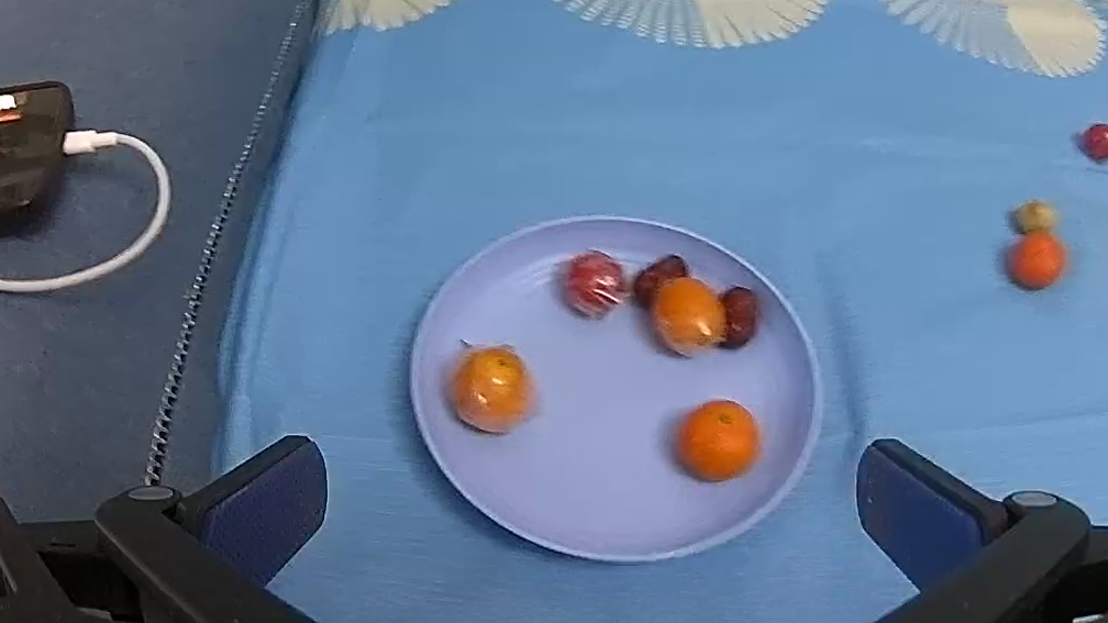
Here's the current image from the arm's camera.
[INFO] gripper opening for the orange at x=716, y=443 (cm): 3.9
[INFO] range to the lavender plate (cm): 37.9
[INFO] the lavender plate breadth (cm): 20.3
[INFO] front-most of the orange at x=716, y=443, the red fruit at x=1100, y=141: orange
